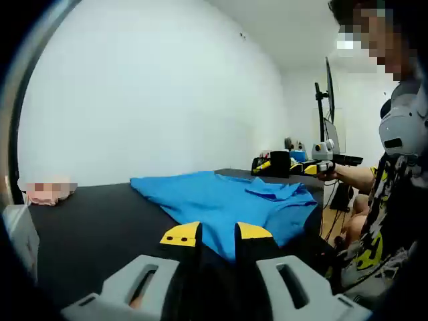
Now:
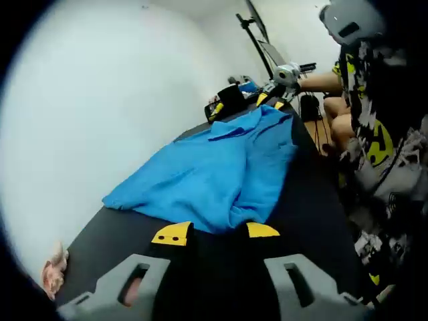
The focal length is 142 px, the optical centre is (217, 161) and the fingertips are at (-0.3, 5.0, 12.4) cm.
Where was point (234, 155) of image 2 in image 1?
[258, 214]
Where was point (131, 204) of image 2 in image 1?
[161, 202]
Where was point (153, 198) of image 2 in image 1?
[182, 209]
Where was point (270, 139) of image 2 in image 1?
[290, 215]
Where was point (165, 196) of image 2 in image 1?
[193, 213]
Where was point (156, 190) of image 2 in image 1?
[188, 205]
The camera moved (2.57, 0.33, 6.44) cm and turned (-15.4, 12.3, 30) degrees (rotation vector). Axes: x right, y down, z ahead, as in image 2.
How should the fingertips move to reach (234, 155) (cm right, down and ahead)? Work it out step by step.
Match in image 1: (258, 214)
Lens distortion: small
Without the rotation = (258, 214) rotated by (15.4, -12.3, -30) degrees = (236, 156)
Parallax in x = 236 - 234 = 2 px, too small to triangulate
Estimated depth: about 24.2 cm
Right of the camera = (x - centre x) * depth / focal length = (234 - 217) * 24.2 / 142 = 2.9 cm
Down from the camera = (y - centre y) * depth / focal length = (155 - 161) * 24.2 / 142 = -1.0 cm
Offset = (right, down, depth) - fingertips = (2.9, -1.0, 24.2) - (-0.3, 5.0, 12.4) = (3.2, -6.0, 11.8) cm
Is that point where the fingertips would close? no
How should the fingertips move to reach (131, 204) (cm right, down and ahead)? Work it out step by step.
Match in image 1: (161, 202)
Lens distortion: too large to triangulate
Estimated depth: about 26.6 cm
Right of the camera: about -19.3 cm
Down from the camera: about 9.7 cm
Offset = (right, down, depth) - fingertips = (-19.3, 9.7, 26.6) - (-0.3, 5.0, 12.4) = (-19.0, 4.7, 14.2) cm
Is that point where the fingertips would close? no
